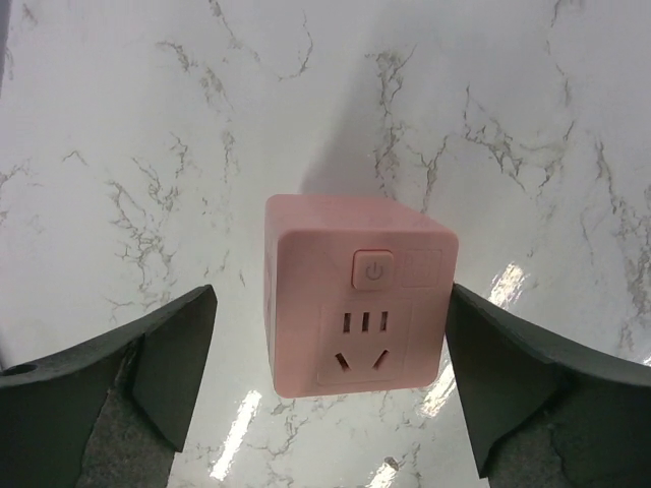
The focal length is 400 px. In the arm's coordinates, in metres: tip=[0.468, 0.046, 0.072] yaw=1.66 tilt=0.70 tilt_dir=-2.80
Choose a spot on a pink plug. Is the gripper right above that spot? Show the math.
Pink plug: at (360, 268)
Going straight down, the gripper lands at: (326, 295)
Error right in the image ≈ 0.016 m
Error up in the image ≈ 0.017 m
Image right, in the arm's axes = (cos(yaw), sin(yaw)) = (cos(1.66), sin(1.66)) = (-0.089, 0.996)
Image up, in the arm's axes = (-sin(yaw), cos(yaw)) = (-0.996, -0.089)
Move = error right · image right + error up · image up = 0.016 · (-0.089, 0.996) + 0.017 · (-0.996, -0.089) = (-0.018, 0.014) m
Target = tip + move = (0.468, 0.046) + (-0.018, 0.014) = (0.450, 0.060) m
Distance to move = √((-0.018)² + 0.014²) = 0.023 m
Lined up (within 0.02 m)? 0.023 ≥ 0.02, so no
